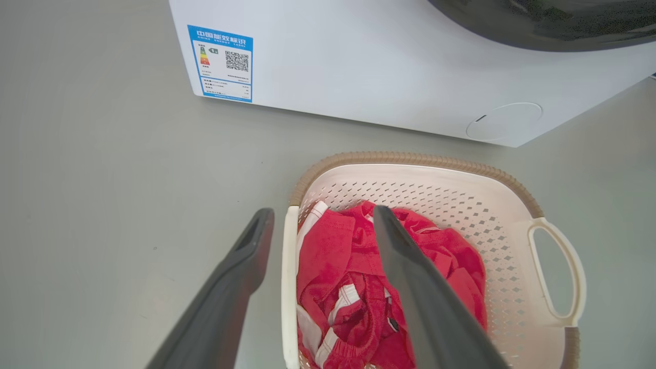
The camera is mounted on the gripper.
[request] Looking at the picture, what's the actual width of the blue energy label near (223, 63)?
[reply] I'd estimate 6.6 cm.
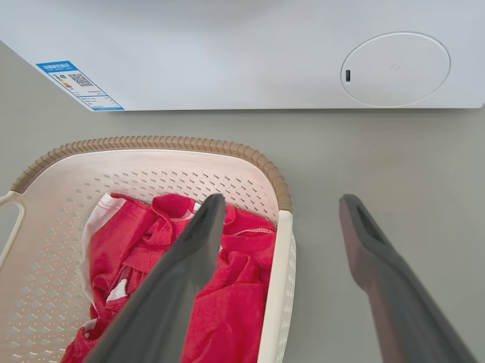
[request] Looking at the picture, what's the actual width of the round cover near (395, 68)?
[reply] I'd estimate 9.9 cm.
